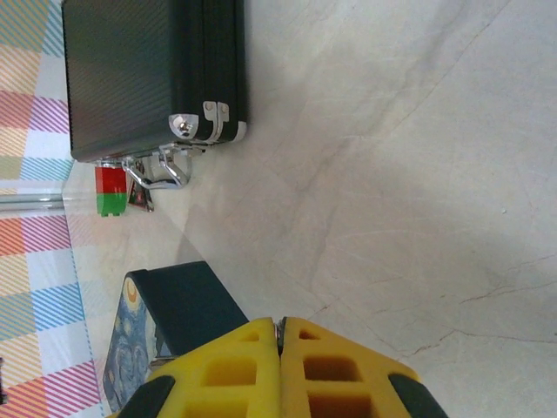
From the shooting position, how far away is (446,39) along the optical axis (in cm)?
16.7

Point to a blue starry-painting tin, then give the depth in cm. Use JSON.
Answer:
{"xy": [130, 348], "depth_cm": 29.7}

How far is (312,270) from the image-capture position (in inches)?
9.48

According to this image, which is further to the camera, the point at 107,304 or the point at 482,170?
the point at 107,304

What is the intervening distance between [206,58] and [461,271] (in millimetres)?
211

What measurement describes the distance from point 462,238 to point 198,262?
0.785 ft

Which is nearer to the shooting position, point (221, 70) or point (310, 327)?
point (310, 327)

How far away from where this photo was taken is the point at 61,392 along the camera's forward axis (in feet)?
2.21

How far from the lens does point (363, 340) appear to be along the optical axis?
0.700 ft

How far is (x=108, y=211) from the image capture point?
47.6cm

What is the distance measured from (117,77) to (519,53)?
30.2 centimetres

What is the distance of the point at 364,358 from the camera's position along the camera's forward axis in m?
0.07

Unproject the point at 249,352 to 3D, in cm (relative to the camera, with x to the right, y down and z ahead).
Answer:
(-0.5, 3.0, 7.2)

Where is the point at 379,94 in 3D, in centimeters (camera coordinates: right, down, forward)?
(6.0, -6.6, 19.5)

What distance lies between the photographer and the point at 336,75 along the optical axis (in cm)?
21.5

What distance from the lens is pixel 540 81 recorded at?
142 mm

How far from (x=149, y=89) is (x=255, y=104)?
8.3 centimetres

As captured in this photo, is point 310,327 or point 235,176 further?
point 235,176
